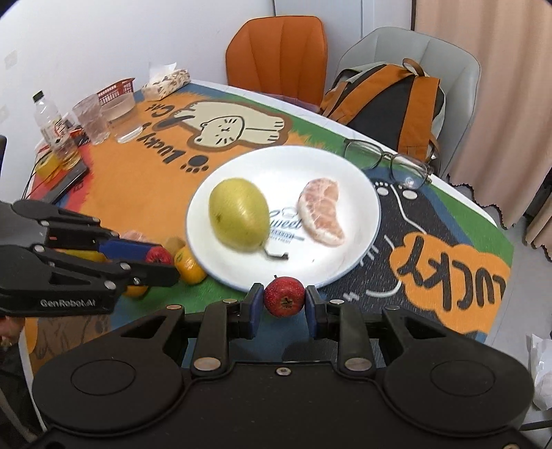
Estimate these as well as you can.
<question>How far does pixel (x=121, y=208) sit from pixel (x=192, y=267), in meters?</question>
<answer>About 0.211 m.</answer>
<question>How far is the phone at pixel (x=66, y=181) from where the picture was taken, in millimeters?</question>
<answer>About 414 mm.</answer>
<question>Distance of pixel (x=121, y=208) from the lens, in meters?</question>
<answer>About 0.347 m.</answer>
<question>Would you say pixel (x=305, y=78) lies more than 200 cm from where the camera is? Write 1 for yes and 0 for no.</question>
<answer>0</answer>
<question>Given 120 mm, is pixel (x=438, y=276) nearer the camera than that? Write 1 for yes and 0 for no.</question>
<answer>0</answer>
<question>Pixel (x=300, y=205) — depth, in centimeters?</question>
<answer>About 27.8 cm.</answer>
